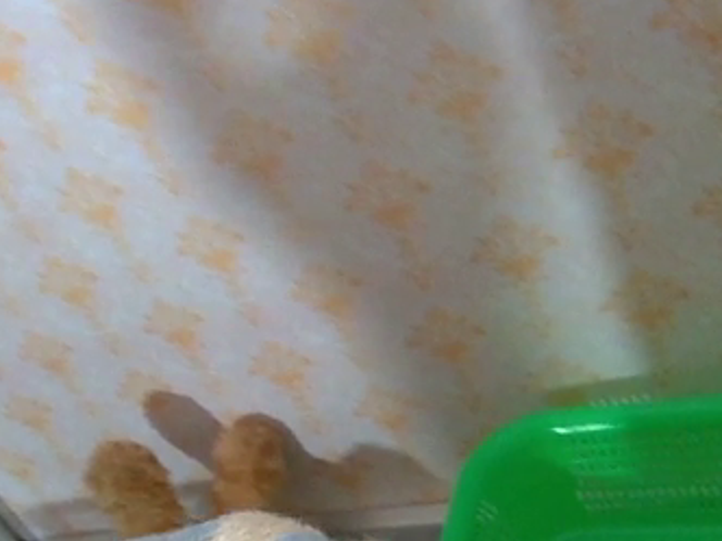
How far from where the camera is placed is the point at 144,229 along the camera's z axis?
2.095 ft

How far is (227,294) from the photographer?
25.96 inches

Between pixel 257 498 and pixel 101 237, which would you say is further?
pixel 257 498

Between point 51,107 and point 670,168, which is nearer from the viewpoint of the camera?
point 670,168

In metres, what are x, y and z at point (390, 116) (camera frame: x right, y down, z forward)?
(0.018, -0.096, 0.543)

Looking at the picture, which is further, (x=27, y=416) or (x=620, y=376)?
(x=27, y=416)

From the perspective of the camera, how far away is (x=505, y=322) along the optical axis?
61.7 cm

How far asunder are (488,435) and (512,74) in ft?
0.86

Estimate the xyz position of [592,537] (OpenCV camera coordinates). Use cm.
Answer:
(17.2, 19.9, 62.4)

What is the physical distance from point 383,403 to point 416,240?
0.16 m

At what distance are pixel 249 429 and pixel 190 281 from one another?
0.15 m

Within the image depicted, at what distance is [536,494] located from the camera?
0.62 m

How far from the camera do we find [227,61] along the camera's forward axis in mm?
544

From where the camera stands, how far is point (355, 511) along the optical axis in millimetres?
772

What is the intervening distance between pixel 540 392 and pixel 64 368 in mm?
418

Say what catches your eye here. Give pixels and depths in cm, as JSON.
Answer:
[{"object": "green basket", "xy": [670, 474], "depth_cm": 59.4}]

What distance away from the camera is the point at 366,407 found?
69.8 centimetres

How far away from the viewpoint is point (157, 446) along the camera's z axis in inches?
31.04
